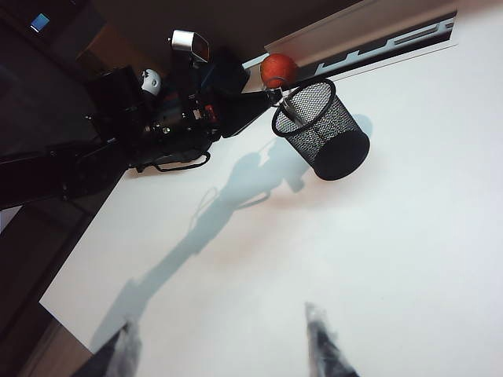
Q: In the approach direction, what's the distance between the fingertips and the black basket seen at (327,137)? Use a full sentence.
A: The fingertips would come level with the black basket after a forward move of 33.8 centimeters.
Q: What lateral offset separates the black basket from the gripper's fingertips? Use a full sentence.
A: With respect to the gripper tips, the lateral displacement of the black basket is 8.8 centimeters to the right.
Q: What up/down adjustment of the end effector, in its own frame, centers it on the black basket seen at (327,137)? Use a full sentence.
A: The up/down offset of the black basket seen at (327,137) from the tool axis, in the tool frame, is 9.1 centimeters down.
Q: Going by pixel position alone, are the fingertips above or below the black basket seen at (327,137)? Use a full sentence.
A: In the picture, the fingertips are below the black basket seen at (327,137).
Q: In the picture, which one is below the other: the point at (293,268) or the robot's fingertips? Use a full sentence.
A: In the picture, the robot's fingertips are below the point at (293,268).
